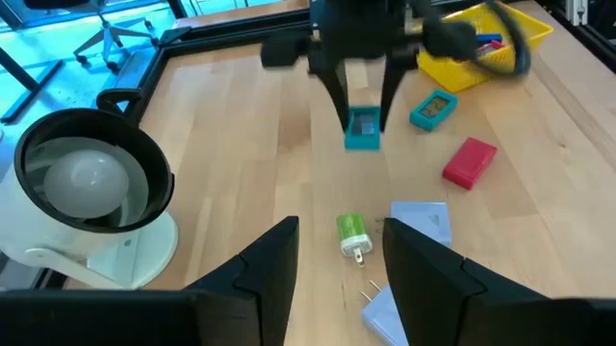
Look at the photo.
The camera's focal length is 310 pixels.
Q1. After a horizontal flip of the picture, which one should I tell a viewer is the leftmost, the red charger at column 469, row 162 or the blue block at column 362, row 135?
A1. the red charger

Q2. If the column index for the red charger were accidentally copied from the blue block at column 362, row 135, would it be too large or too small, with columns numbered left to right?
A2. too small

